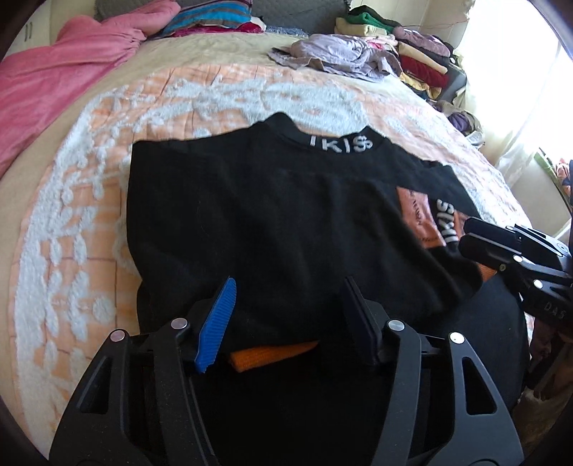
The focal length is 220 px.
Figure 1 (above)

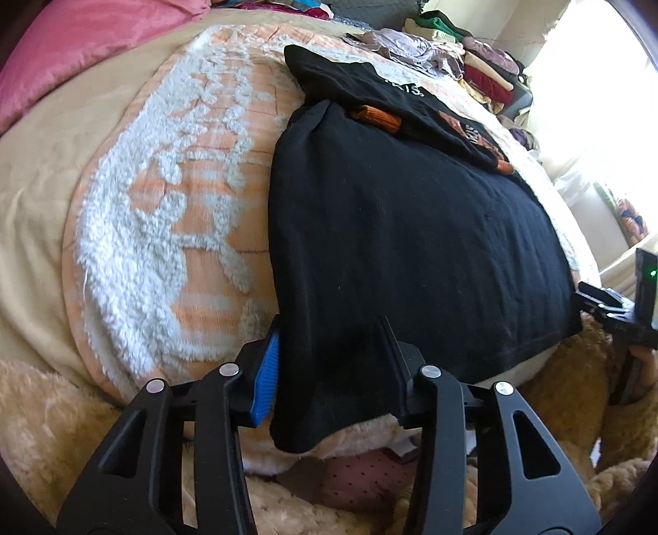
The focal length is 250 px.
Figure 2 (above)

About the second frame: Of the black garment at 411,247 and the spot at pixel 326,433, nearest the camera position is the spot at pixel 326,433.
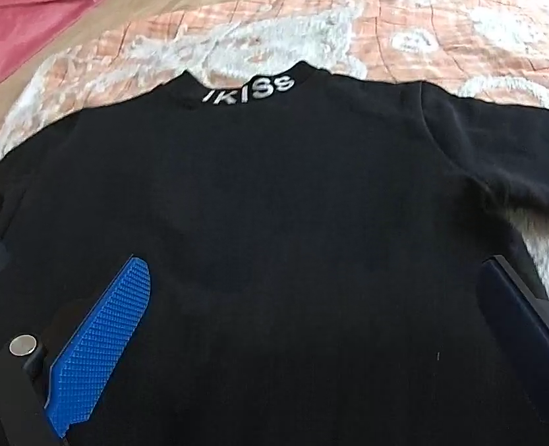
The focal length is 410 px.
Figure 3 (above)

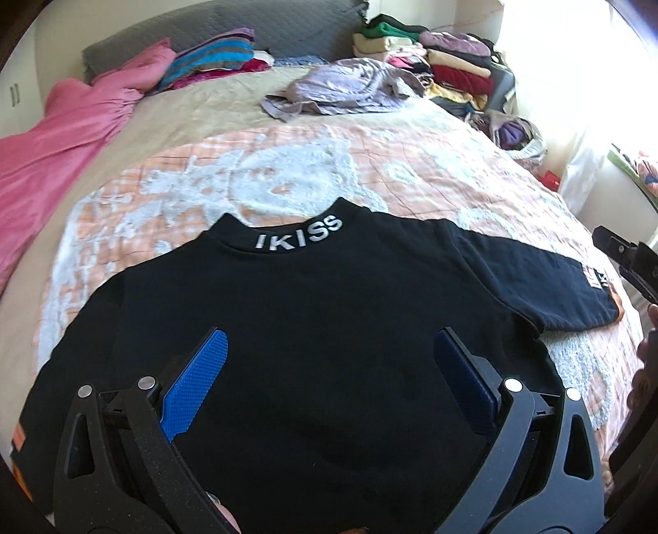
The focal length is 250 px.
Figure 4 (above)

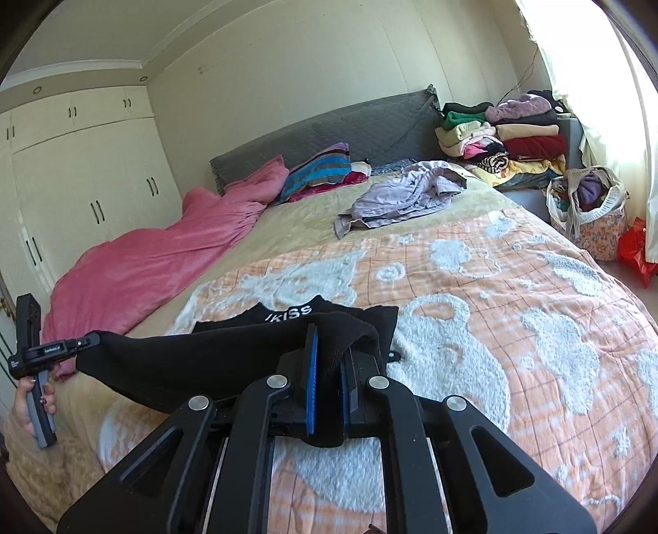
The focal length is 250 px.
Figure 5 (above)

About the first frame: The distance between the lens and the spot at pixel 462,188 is 23.9 cm.
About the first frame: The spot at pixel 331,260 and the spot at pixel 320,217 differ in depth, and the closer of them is the spot at pixel 331,260.
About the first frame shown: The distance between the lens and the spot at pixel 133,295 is 11.6 cm.
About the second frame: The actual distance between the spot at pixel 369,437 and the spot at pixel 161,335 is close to 15.4 cm.
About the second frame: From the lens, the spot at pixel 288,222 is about 12.5 cm away.
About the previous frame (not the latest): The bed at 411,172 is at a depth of 37.6 cm.
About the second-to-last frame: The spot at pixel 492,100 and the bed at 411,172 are 161.9 cm apart.
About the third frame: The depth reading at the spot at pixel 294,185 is 28.7 cm.
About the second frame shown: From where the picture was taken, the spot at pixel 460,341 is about 14.1 cm away.
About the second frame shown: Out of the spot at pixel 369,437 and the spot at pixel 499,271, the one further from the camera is the spot at pixel 499,271.
